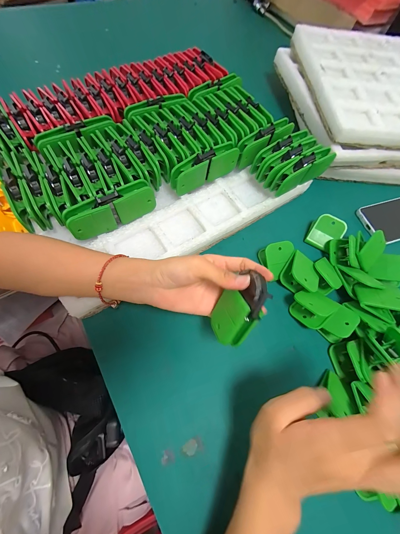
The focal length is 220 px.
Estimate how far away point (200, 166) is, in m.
0.33
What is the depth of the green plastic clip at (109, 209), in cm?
29.4
